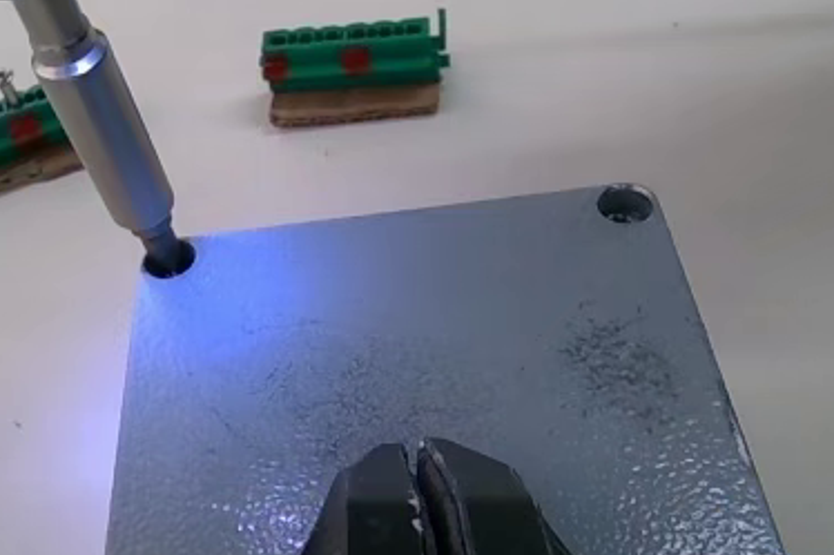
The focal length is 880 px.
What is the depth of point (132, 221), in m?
0.13
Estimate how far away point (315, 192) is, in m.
0.20
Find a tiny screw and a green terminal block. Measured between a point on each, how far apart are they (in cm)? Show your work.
Tiny screw: at (3, 76), depth ~ 21.1 cm
Green terminal block: at (389, 50), depth ~ 20.7 cm
Offset in the image plane ~ 9.4 cm
Depth offset = 21.1 - 20.7 = 0.4 cm
Straight-line distance = sqrt(offset in the image plane**2 + depth offset**2) = sqrt(9.4**2 + 0.4**2) = 9.4 cm
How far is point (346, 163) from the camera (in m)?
0.21
